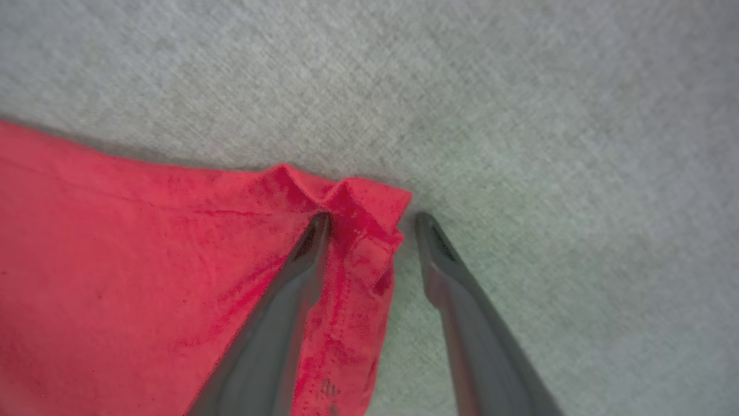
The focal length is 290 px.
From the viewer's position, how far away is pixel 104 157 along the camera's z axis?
8.5 centimetres

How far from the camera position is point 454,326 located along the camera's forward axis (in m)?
0.067

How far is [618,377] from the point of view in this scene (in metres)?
0.121

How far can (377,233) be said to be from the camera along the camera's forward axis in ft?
0.313

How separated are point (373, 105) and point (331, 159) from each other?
0.065ft

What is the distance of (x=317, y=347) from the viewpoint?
0.365ft

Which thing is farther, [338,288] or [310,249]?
[338,288]

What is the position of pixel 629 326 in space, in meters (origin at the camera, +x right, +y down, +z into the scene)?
(0.107, 0.050, 0.110)

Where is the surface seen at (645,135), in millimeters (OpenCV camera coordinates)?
(88, -22, 85)

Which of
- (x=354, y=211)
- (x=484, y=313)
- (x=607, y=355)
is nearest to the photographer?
(x=484, y=313)

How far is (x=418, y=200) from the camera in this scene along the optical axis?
0.090m

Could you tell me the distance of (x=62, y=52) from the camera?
75mm

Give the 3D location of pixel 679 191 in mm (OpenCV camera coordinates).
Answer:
(108, -4, 92)

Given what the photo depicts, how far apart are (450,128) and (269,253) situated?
2.85 inches

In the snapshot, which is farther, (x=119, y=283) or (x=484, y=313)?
(x=119, y=283)

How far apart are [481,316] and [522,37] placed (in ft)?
0.245

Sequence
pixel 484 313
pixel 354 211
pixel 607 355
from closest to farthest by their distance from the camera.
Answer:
pixel 484 313 < pixel 354 211 < pixel 607 355

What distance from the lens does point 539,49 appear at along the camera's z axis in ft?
0.253

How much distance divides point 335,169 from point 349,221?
2.0 centimetres

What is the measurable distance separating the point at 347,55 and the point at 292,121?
24 millimetres

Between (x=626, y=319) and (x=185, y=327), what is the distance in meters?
0.175

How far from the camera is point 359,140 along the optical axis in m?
0.084

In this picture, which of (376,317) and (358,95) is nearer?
(358,95)
